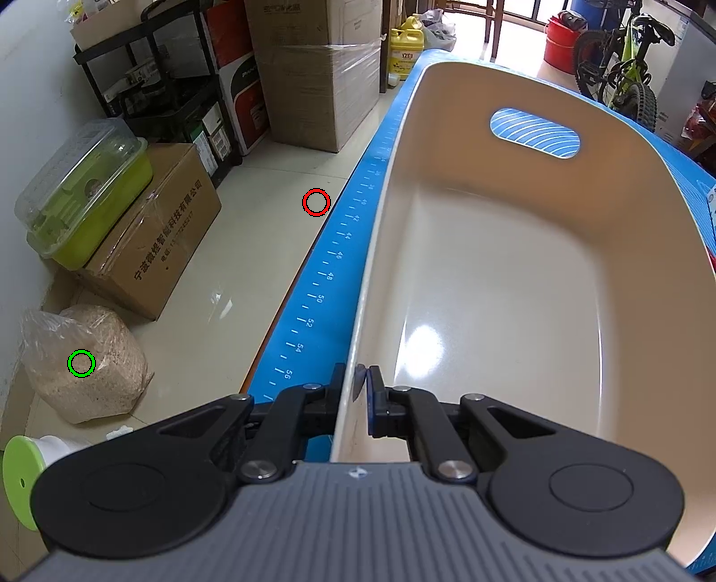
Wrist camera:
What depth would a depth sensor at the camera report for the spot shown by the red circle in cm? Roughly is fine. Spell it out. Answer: Eighty-six centimetres
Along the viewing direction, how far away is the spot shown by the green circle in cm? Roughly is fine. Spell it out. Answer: Forty-nine centimetres
